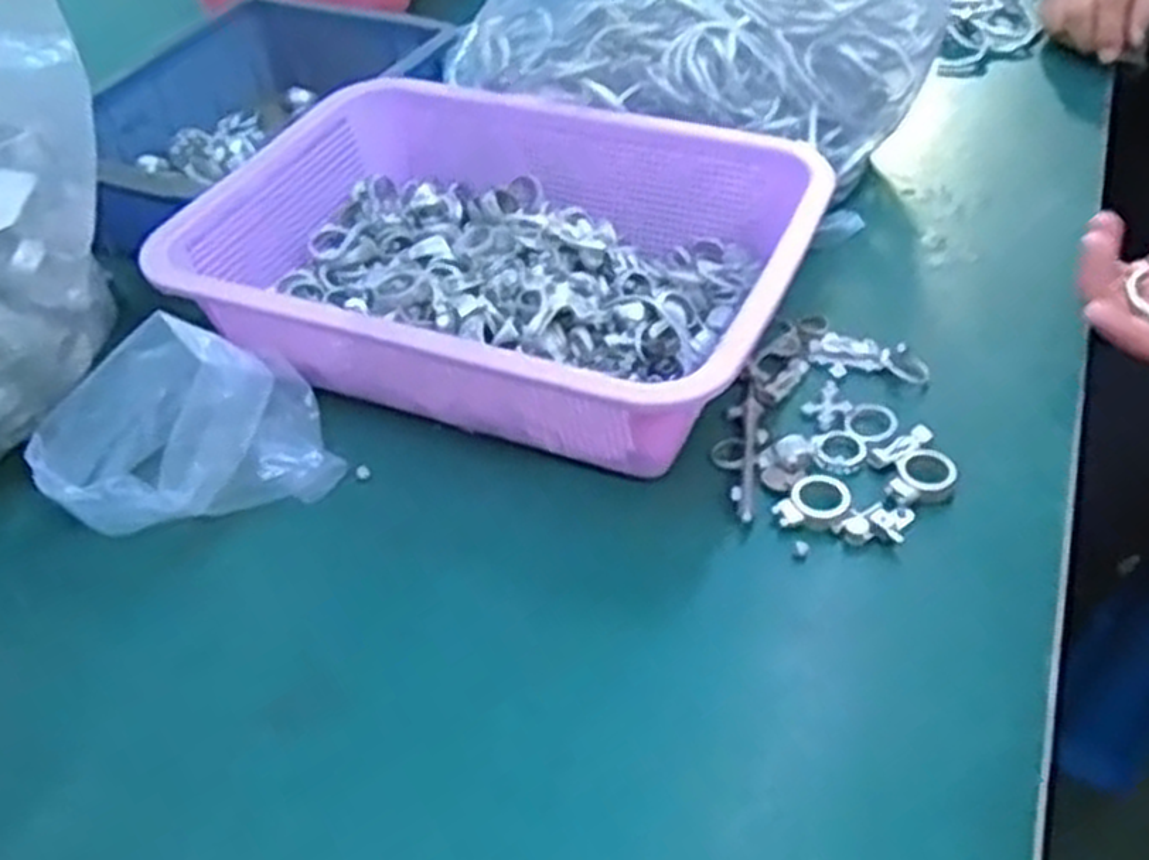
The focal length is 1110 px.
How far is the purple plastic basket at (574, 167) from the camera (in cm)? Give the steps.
Opposite edges: (164, 222), (736, 380)
True span ≈ 31.7 cm
Span in the image = sqrt((736 - 164)^2 + (380 - 222)^2) = 593 px
Depth = focal length * true span / span in the image = 1110 * 31.7 / 593 = 59.3 cm
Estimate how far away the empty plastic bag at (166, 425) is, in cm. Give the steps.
Opposite edges: (24, 459), (344, 461)
True span ≈ 14.7 cm
Span in the image = sqrt((344 - 24)^2 + (461 - 459)^2) = 320 px
Depth = focal length * true span / span in the image = 1110 * 14.7 / 320 = 51.0 cm
